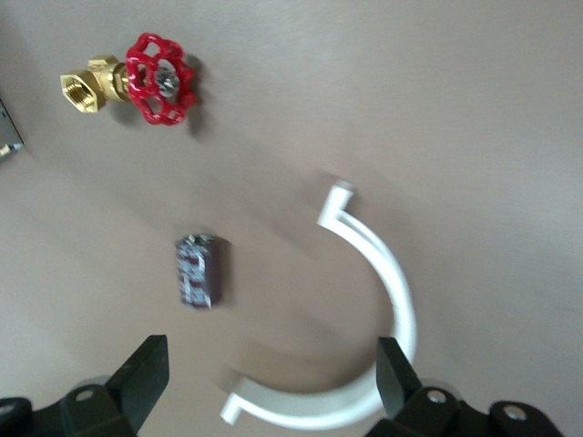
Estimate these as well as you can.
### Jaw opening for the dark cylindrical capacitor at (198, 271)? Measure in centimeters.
approximately 3.0 centimeters

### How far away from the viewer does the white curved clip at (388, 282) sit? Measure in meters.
approximately 0.208 meters

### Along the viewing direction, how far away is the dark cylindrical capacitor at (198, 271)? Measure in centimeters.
approximately 23.2 centimeters

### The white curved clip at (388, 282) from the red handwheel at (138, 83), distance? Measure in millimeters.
approximately 178 millimeters

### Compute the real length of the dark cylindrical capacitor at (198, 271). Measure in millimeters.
approximately 51 millimeters

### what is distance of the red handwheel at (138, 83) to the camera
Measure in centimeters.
approximately 18.6 centimeters

